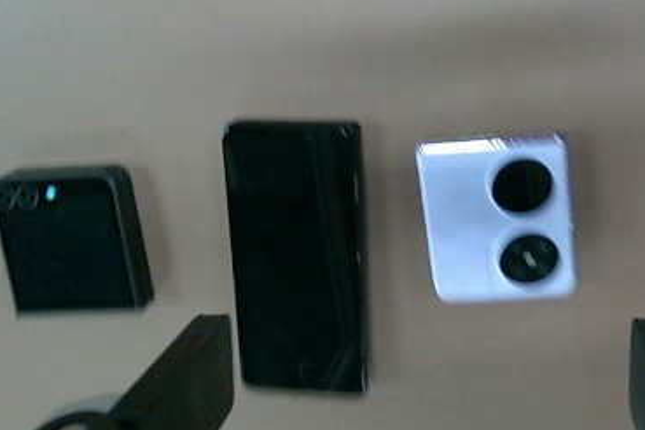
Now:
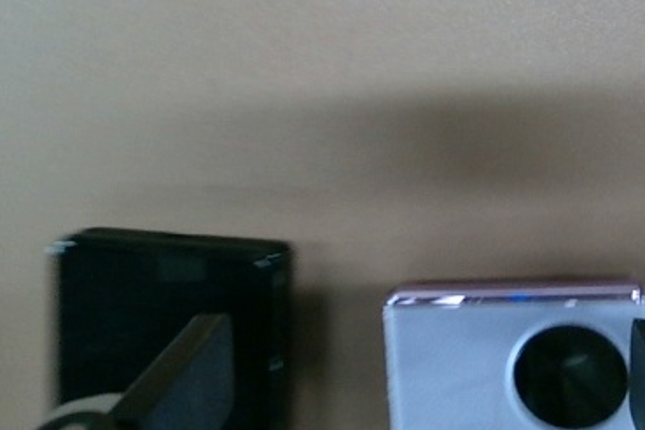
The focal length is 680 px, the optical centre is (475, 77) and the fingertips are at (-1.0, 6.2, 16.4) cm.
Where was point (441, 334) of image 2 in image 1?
[448, 166]
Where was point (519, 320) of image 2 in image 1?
[495, 152]
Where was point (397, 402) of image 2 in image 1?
[425, 205]
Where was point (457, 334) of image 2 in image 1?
[458, 165]
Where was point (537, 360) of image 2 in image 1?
[504, 177]
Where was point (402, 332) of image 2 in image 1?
[425, 166]
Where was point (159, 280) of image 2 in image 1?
[285, 144]
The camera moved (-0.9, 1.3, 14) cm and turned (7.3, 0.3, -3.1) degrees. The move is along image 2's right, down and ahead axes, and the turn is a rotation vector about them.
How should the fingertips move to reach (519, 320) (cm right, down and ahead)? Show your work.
Match in image 1: (495, 152)
Lens distortion: small
Corrected for the turn = (495, 152) rotated by (-7.3, -0.3, 3.1) degrees = (485, 242)
Parallax in y = 242 − 320 = -78 px
Pixels from centre = 242 − 77 = 165 px
Depth = (focal length × move down − pixels from centre × move ahead) / parallax = (680 × 1.3 − 165 × 14) / (-78) = (884 − 2310) / (-78) = -1426 / (-78) = 18.3 cm
Right of the camera = (x − centre x) × depth / focal length = (519 − 475) × 18.3 / 680 = 1.2 cm
Down from the camera = (y − centre y) × depth / focal length = (320 − 77) × 18.3 / 680 = 6.5 cm
Offset = (right, down, depth) − fingertips = (1.2, 6.5, 18.3) − (-1.0, 6.2, 16.4) = (2.2, 0.3, 1.9) cm
Would closing now pinch that exact spot? no
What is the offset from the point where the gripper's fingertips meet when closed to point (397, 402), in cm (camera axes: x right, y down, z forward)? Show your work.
Match in image 1: (425, 205)
Lens distortion: small
Corrected for the turn = (425, 205) rotated by (-7.3, -0.3, 3.1) degrees = (410, 294)
Parallax in y = 294 − 402 = -108 px
Pixels from centre = 294 − 77 = 217 px
Depth = (focal length × move down − pixels from centre × move ahead) / parallax = (680 × 1.3 − 217 × 14) / (-108) = (884 − 3038) / (-108) = -2154 / (-108) = 19.9 cm
Right of the camera = (x − centre x) × depth / focal length = (397 − 475) × 19.9 / 680 = -2.3 cm
Down from the camera = (y − centre y) × depth / focal length = (402 − 77) × 19.9 / 680 = 9.5 cm
Offset = (right, down, depth) − fingertips = (-2.3, 9.5, 19.9) − (-1.0, 6.2, 16.4) = (-1.3, 3.3, 3.5) cm
Would closing now pinch that exact spot? no
